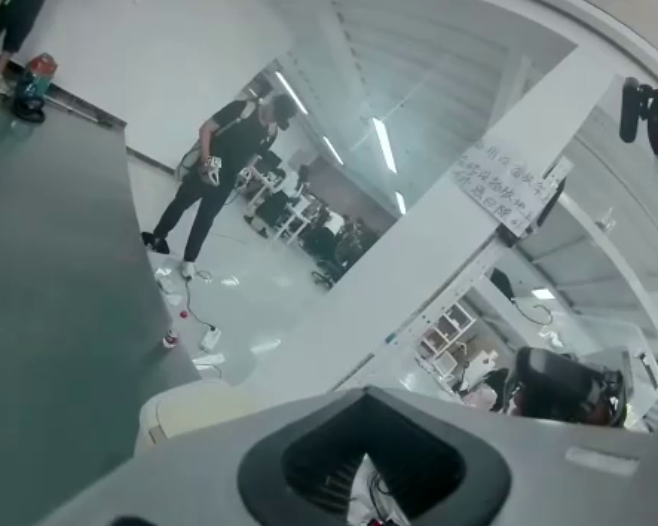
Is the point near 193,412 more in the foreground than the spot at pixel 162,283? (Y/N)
Y
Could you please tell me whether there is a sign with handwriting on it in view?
Yes, there is.
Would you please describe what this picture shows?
A tilted view of a bright indoor workspace shows a person in dark clothes and a cap standing near a large grey-green surface, with a handwritten sign and cluttered furniture further away and a dark gripper part at the bottom.
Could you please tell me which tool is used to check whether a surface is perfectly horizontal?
A spirit level.
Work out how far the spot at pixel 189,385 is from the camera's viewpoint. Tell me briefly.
Roughly 498 millimetres from the viewpoint.
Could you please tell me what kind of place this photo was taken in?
It looks like a large indoor workspace with pale walls and a shiny, light-coloured floor.
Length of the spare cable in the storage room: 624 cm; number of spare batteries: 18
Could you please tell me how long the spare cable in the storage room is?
The spare cable is 624 cm long.
